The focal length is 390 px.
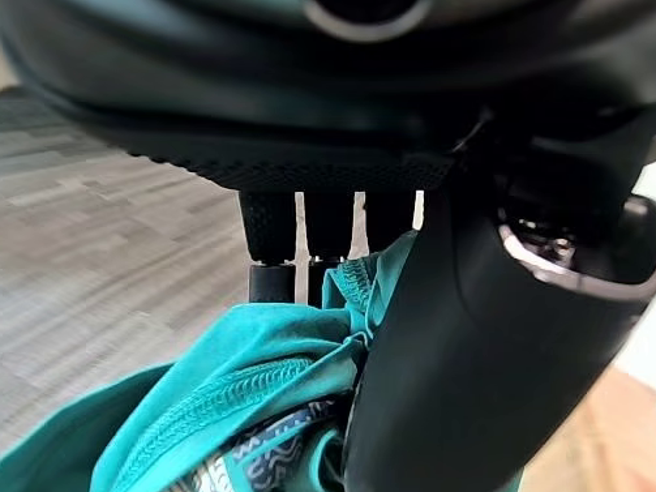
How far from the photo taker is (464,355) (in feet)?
0.218

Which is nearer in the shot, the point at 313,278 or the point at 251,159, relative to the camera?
the point at 251,159

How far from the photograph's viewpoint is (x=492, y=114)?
0.199ft

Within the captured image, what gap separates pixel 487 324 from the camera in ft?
0.205

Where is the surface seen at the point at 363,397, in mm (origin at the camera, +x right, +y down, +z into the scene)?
(8, 35, 88)

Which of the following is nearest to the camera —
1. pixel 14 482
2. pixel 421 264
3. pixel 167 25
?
pixel 167 25

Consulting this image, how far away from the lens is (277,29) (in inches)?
2.10

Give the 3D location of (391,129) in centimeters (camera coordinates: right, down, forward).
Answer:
(1.1, -1.9, 6.6)

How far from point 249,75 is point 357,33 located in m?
0.016

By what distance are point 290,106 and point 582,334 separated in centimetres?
5.7

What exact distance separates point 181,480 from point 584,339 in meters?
0.095

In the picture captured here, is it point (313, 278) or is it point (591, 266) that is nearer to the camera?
point (591, 266)

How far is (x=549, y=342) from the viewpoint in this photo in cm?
5.9

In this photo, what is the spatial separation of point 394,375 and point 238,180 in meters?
0.056

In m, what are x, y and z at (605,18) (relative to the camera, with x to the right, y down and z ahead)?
(0.034, -0.028, 0.048)

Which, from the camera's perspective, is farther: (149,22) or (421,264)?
(421,264)

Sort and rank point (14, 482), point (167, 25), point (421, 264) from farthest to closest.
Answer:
point (14, 482) → point (421, 264) → point (167, 25)

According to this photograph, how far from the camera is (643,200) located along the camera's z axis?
0.064 m

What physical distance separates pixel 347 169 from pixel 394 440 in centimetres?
5.8

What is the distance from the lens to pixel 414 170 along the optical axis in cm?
8.1

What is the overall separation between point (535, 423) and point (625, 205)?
41 millimetres

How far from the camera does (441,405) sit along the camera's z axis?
7.2 cm

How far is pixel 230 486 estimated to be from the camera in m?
0.094
